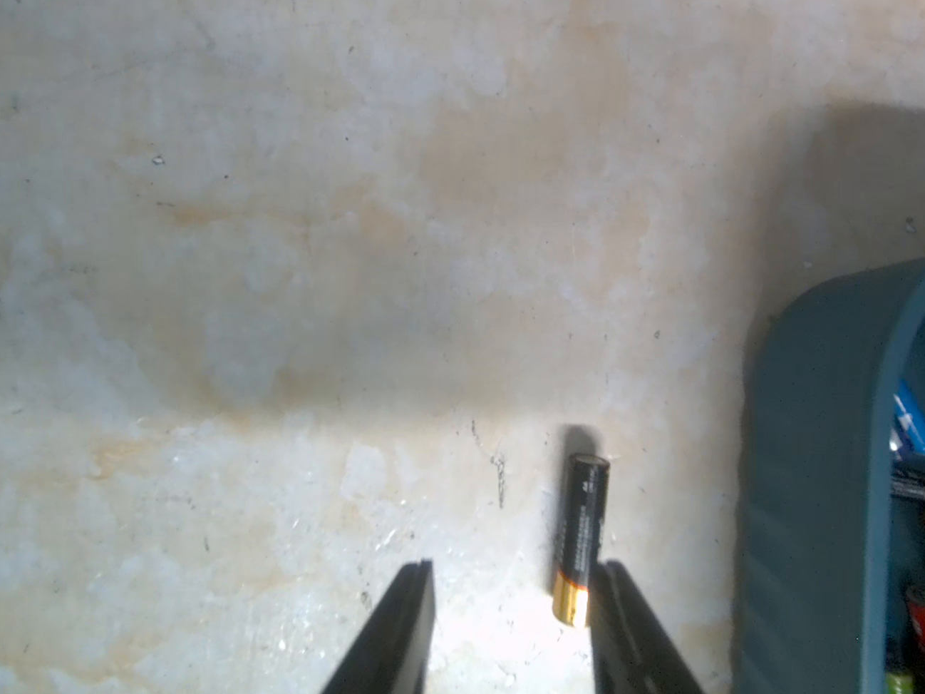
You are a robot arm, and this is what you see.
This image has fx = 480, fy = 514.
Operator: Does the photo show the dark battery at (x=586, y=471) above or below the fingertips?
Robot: In the photo, the dark battery at (x=586, y=471) is above the fingertips.
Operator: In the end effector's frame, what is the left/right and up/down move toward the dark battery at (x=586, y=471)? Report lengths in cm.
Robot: To line the gripper up with the dark battery at (x=586, y=471) in its own frame, it should move 2.0cm to the right and 2.3cm down.
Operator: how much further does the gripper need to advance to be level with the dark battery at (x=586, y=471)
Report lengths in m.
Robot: In the pointing direction, the distance still to close between the jaws and the dark battery at (x=586, y=471) is 0.053m.
